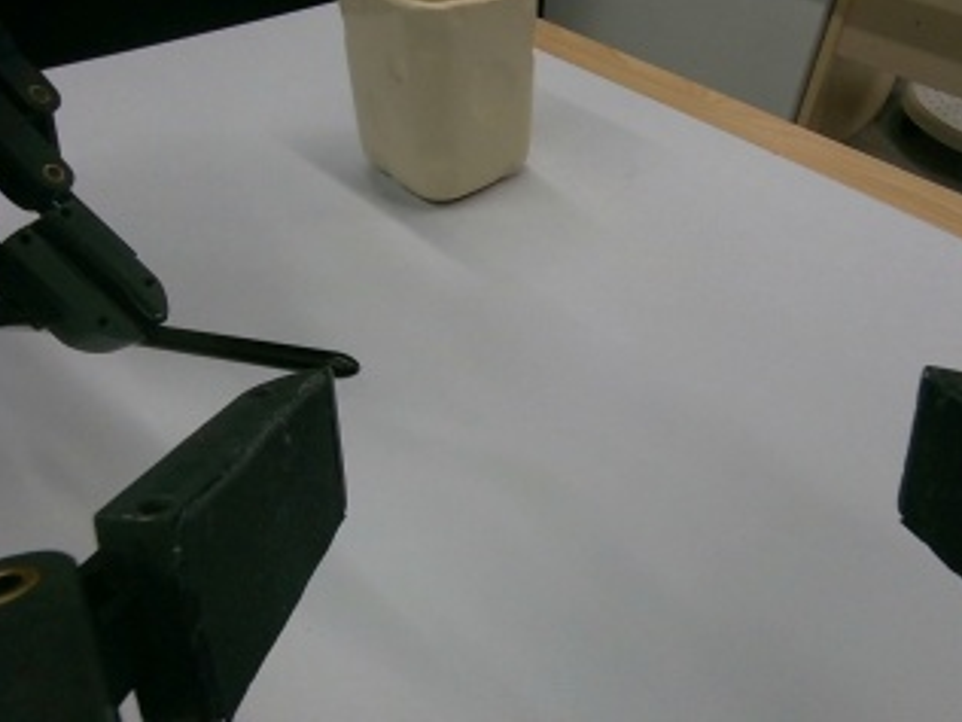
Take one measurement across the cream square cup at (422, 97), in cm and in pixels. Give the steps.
True size ≈ 9.4 cm
Edges: (354, 97), (531, 97)
Apparent size = 531 − 354 = 177 px
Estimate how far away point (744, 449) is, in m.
0.267
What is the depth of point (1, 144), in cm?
17.3
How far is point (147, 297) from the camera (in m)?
0.192
